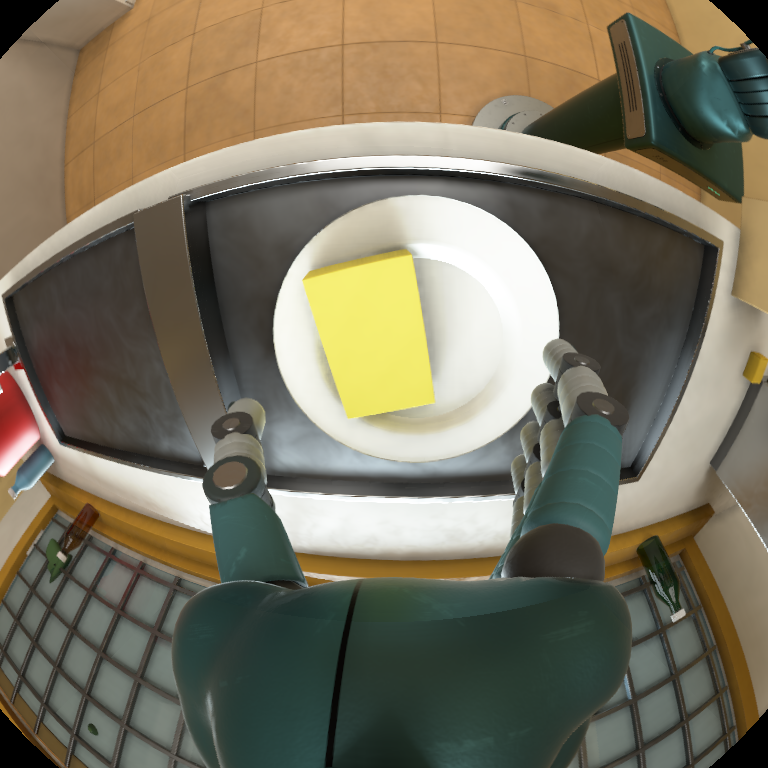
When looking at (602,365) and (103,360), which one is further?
(103,360)

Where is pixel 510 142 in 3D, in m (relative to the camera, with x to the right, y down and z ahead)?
(0.108, -0.206, 0.185)

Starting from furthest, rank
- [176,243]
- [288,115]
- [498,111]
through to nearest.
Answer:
[288,115] > [498,111] > [176,243]

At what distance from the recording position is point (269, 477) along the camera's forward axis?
37.3 centimetres

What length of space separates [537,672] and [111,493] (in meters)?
0.892

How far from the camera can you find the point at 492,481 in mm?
361

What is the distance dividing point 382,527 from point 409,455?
0.192 meters

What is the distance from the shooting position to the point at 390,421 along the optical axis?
1.007ft

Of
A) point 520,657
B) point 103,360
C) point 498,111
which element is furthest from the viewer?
point 498,111

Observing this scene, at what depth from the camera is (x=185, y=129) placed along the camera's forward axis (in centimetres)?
78.3

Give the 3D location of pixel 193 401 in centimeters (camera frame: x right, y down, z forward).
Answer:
(-20.3, 1.9, 27.9)

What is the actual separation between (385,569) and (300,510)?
0.198 metres

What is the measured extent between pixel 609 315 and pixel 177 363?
0.440 m

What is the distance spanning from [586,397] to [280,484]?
0.370m

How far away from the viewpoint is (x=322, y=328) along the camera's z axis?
0.224 m

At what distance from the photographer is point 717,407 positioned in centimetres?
29.8

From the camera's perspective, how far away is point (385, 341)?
0.232 m

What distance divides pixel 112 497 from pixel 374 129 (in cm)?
91.7

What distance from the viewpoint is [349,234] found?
0.698 feet

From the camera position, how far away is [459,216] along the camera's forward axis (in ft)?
0.658

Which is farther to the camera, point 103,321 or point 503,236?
point 103,321

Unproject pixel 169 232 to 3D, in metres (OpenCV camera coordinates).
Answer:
(-0.184, -0.130, 0.192)

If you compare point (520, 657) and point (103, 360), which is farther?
point (103, 360)
